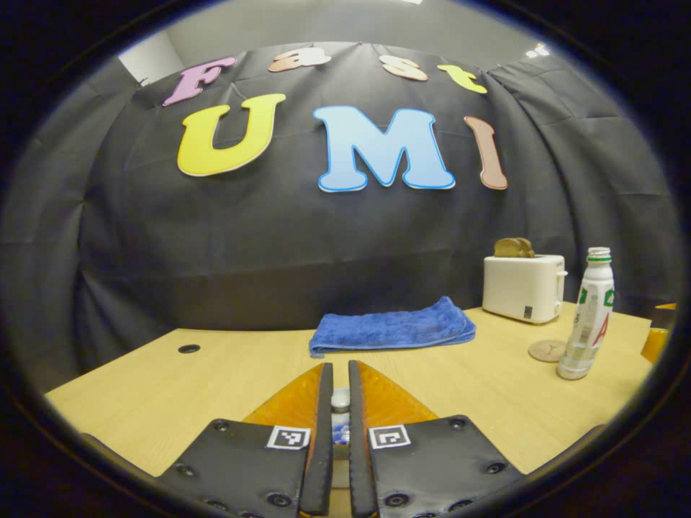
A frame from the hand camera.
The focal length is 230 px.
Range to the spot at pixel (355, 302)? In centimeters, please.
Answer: 57 cm.
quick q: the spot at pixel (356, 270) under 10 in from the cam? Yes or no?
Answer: No.
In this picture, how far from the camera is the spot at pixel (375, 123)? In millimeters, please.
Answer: 574 mm.
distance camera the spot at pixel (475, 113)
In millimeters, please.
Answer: 610 mm.
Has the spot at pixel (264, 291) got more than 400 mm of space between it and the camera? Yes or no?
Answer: Yes.
